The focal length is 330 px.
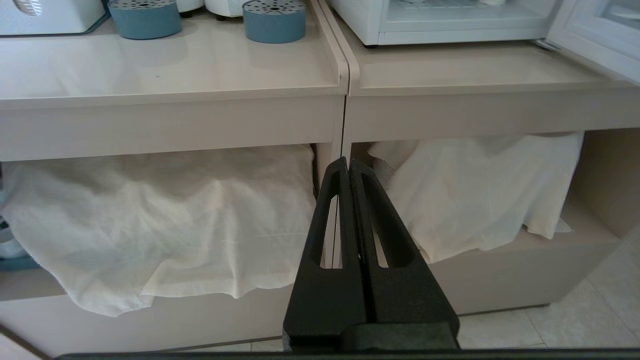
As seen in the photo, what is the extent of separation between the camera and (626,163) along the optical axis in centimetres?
87.6

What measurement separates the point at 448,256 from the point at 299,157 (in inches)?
18.12

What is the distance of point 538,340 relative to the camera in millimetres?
1070

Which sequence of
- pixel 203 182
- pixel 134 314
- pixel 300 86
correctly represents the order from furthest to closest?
pixel 134 314 > pixel 203 182 > pixel 300 86

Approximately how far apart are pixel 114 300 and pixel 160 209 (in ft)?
0.844

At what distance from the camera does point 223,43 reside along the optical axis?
23.22 inches

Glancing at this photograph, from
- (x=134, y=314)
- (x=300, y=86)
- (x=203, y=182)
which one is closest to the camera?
(x=300, y=86)

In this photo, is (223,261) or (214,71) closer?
(214,71)

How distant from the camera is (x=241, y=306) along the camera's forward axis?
877 mm

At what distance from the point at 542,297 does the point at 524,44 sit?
2.924 ft

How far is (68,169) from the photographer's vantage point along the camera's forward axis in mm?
743

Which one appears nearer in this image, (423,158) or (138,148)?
(138,148)

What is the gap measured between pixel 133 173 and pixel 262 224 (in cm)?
30.9

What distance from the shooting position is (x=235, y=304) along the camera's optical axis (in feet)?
2.851

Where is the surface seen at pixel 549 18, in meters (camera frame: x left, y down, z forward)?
(-0.412, -0.299, 0.585)

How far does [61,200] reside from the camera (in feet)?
2.379

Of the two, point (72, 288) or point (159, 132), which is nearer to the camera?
point (159, 132)

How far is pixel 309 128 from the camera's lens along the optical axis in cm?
52.6

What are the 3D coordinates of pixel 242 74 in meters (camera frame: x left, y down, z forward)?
(0.122, -0.169, 0.498)

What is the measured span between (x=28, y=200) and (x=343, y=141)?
72.3 centimetres

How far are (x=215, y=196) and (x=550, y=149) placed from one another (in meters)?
0.770

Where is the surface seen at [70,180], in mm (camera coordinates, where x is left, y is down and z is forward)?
(573, -7, 734)

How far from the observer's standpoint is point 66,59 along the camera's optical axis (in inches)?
20.74
